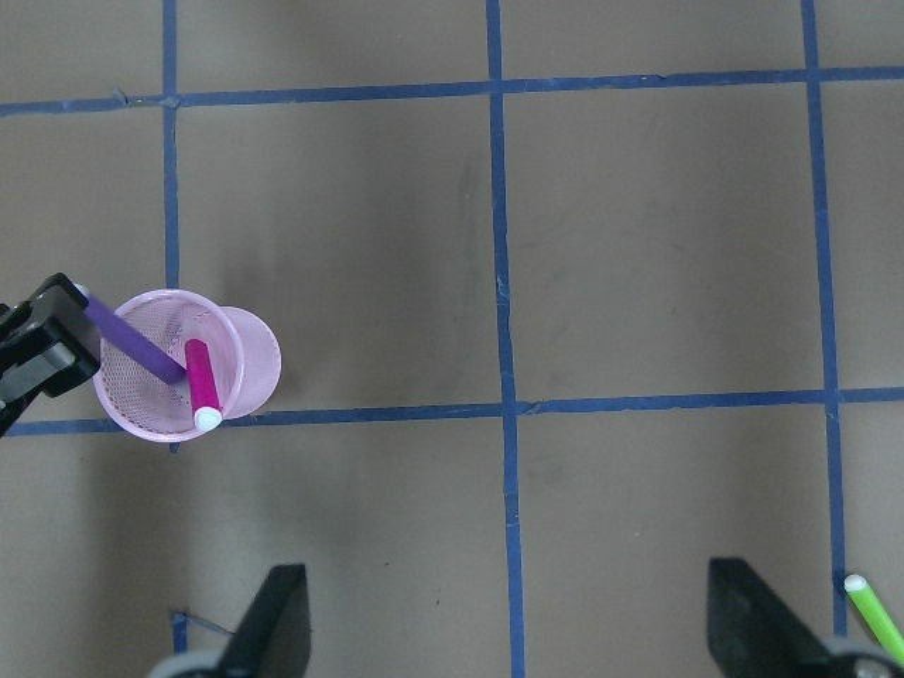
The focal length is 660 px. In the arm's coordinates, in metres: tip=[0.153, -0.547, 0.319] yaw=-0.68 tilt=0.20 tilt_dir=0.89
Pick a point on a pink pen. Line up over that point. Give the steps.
Pink pen: at (205, 403)
Spot straight below the gripper: (474, 455)
Gap right in the image ~ -0.157 m
Gap up in the image ~ 0.044 m
Image right, in the arm's axes = (cos(yaw), sin(yaw)) = (cos(-0.68), sin(-0.68)) = (0.778, -0.629)
Image up, in the arm's axes = (-sin(yaw), cos(yaw)) = (0.629, 0.778)
Move = gap right * image right + gap up * image up = -0.157 * (0.778, -0.629) + 0.044 * (0.629, 0.778) = (-0.094, 0.133) m
New position = tip + move = (0.153, -0.547) + (-0.094, 0.133) = (0.059, -0.414) m
Distance to move = sqrt((-0.094)**2 + 0.133**2) = 0.163 m
Lined up already (within 0.02 m)? 0.163 >= 0.02, so no
